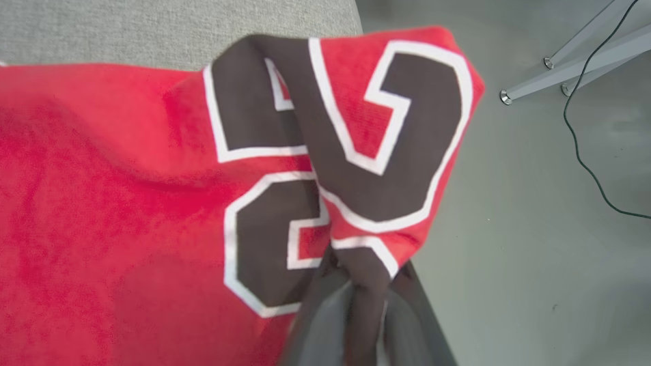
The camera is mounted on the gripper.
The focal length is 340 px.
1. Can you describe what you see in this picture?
A gripper is pinching a red cloth with black, white-edged markings, which lies partly over a grey textured surface, with a grey floor, white metal legs and a thin dark cable to the right.
2. Between pixel (204, 3) and pixel (553, 332), what's closest to the camera?
Pixel (204, 3).
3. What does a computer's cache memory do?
It keeps frequently used data close to the processor so that it can be reached faster.
4. farther from camera: pixel (201, 22) or the floor @ (518, 224)?
The floor @ (518, 224).
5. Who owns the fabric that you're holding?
I can't tell from the photo who owns it.
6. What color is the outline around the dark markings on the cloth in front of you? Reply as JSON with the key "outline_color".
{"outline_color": "white"}
7. How much distance separates the camera from pixel (549, 205) in cm?
83.5 cm.
8. Pixel (509, 317) vs pixel (639, 280), which is nearer the lens?
Pixel (509, 317).
